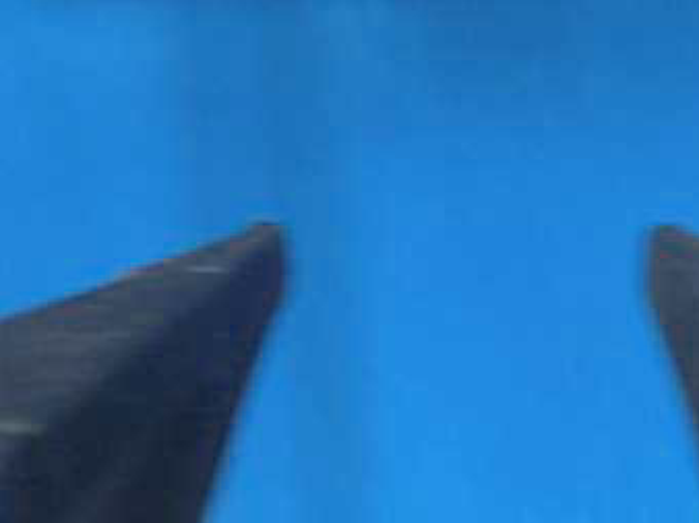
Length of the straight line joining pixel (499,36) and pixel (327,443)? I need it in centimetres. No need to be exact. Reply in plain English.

That's roughly 9 cm.

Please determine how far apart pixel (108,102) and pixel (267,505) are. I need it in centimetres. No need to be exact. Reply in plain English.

Somewhere around 9 cm.

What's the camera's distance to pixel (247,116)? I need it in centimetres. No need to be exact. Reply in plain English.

It's 27 cm away.

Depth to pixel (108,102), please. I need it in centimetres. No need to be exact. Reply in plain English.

Depth: 27 cm.

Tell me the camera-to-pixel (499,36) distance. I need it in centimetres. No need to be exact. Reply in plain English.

Depth: 26 cm.

